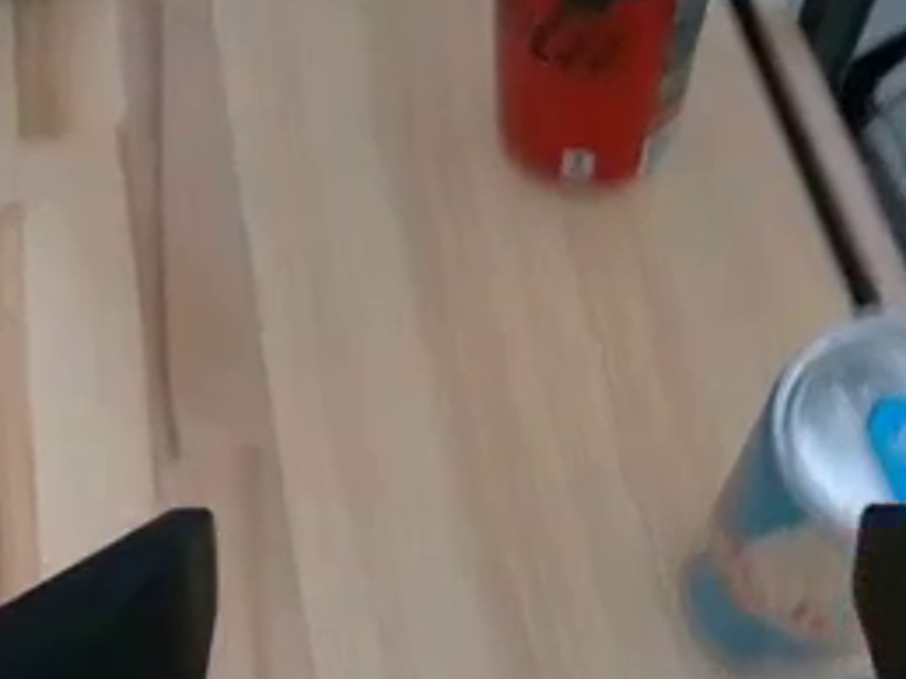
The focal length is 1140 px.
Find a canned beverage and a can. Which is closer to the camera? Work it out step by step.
Canned beverage: pixel (897, 421), depth ≈ 21.9 cm
Can: pixel (596, 64), depth ≈ 33.5 cm
Compare the depths: 21.9 < 33.5
Answer: canned beverage
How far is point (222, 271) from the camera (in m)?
0.446
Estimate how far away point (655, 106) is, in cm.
36.5
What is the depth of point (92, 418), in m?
0.422
